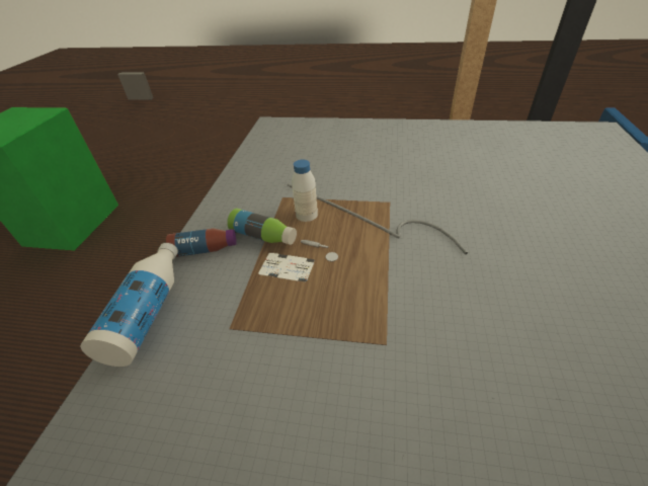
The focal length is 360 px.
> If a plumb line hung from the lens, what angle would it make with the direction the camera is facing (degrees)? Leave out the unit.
48
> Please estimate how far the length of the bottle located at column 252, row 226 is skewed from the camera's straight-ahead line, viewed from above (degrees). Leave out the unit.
61
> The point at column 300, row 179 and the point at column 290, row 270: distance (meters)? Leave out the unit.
0.169
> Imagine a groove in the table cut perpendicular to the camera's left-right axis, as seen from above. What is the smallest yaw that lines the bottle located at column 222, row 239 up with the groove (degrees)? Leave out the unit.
84
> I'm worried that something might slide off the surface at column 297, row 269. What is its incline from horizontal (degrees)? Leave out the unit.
0
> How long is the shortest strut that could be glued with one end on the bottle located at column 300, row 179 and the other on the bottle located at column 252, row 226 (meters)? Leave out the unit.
0.050
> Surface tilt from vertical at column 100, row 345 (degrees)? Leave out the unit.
1
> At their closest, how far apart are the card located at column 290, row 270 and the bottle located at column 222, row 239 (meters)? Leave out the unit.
0.064
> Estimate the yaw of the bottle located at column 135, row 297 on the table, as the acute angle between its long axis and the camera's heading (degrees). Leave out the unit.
8
